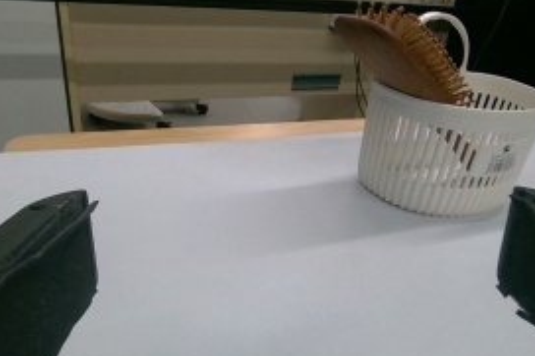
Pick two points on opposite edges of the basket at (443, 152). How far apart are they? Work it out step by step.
True span ≈ 13.3 cm
Edge pixels: (364, 128), (525, 155)
Span in the image = √((525 - 364)² + (155 - 128)²) = 163 px
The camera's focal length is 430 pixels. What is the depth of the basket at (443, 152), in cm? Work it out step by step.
Distance = focal length × true span / span in the image = 430 × 13.3 / 163 = 35.1 cm
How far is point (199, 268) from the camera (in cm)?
28.6
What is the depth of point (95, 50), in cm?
135.3
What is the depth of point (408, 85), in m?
0.326
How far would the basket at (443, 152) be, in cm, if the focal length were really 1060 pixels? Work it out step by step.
Distance = focal length × true span / span in the image = 1060 × 13.3 / 163 = 86.5 cm
